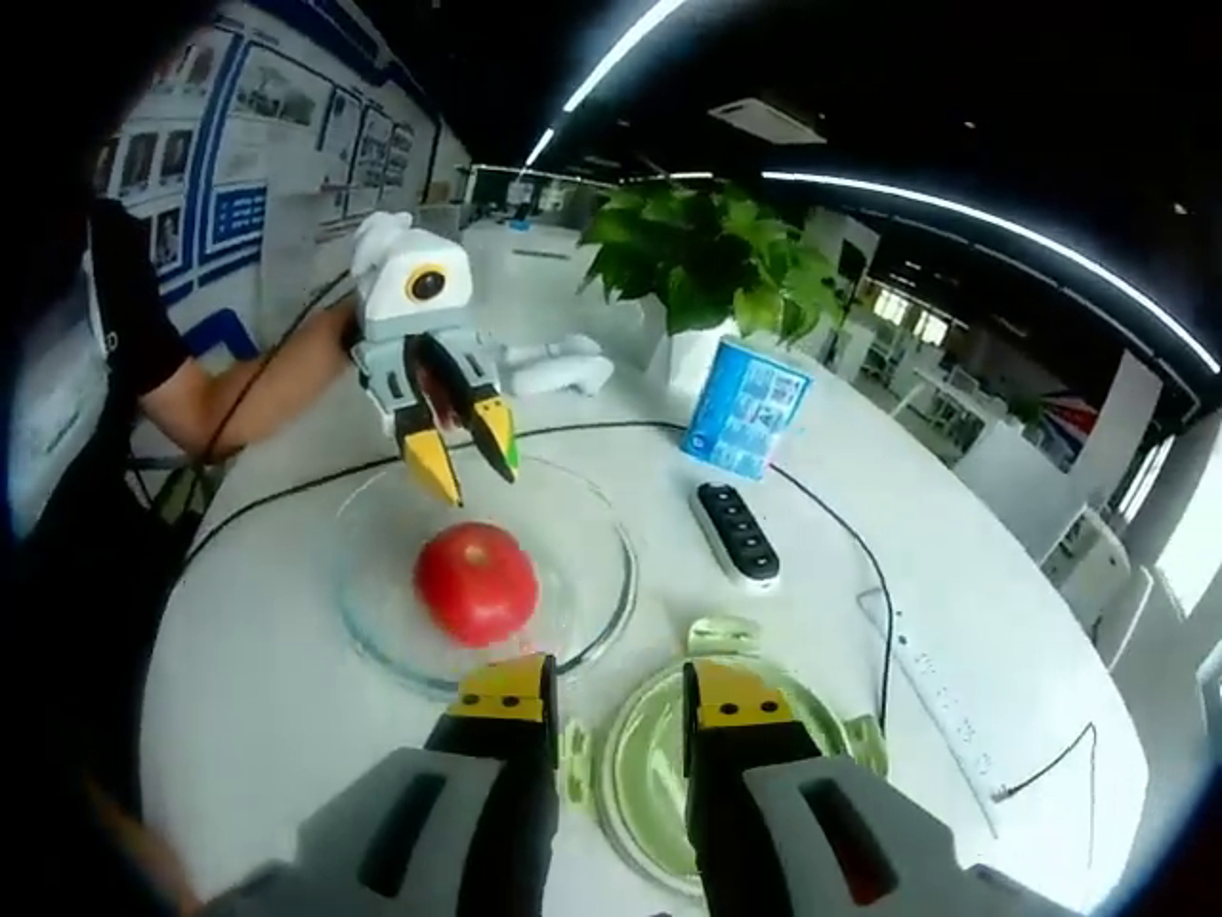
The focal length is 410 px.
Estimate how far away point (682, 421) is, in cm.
51.5
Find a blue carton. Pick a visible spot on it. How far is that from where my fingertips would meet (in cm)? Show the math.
Where the fingertips would meet: at (663, 635), depth ~ 12.8 cm
Blue carton: at (745, 405), depth ~ 39.9 cm
Forward = object depth - fingertip depth = 39.9 - 12.8 = 27.1 cm
Right of the fingertips ~ 10.7 cm
Down from the fingertips ~ -12.1 cm
Distance = sqrt(forward**2 + right**2 + down**2) = sqrt(27.1**2 + 10.7**2 + (-12.1)**2) = 31.5 cm
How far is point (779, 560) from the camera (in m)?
0.317
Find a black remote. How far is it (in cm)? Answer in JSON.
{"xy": [736, 532], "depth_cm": 33.7}
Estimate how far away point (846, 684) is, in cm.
24.2
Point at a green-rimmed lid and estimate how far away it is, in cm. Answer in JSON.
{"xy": [650, 774], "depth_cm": 16.9}
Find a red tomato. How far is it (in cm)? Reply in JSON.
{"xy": [474, 579], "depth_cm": 18.6}
